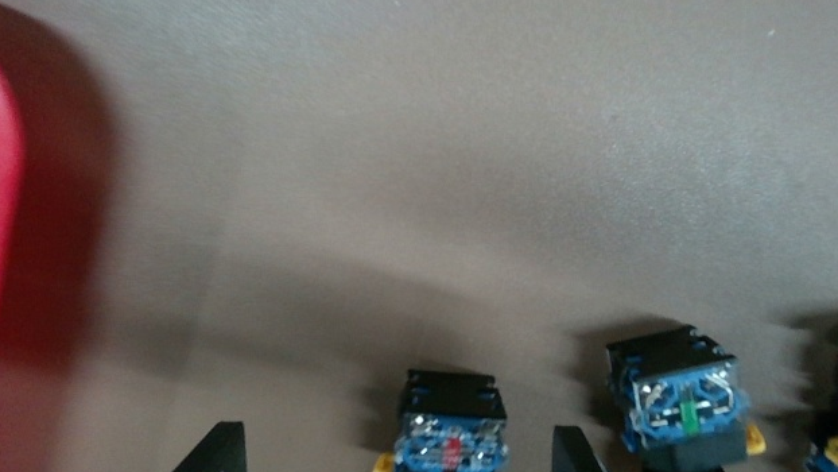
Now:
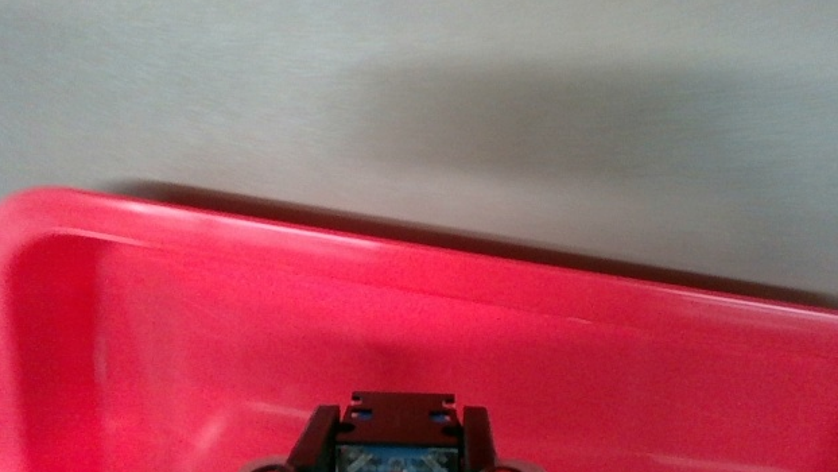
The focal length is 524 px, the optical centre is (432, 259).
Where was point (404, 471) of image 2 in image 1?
moved
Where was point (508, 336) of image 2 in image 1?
out of view
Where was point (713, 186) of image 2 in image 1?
out of view
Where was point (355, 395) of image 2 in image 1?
moved
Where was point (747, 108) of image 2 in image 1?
out of view
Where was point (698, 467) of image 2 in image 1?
out of view
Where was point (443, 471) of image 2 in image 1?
moved
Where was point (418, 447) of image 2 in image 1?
moved
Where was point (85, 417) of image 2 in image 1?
out of view
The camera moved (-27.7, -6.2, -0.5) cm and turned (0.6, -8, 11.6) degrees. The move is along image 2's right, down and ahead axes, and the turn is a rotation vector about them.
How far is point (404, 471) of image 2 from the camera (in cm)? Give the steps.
In image 1: it moved, so can't triangulate
Depth by eye ≈ 13.6 cm
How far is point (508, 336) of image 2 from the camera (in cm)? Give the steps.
In image 1: out of view, so can't triangulate
Depth by eye ≈ 18.7 cm
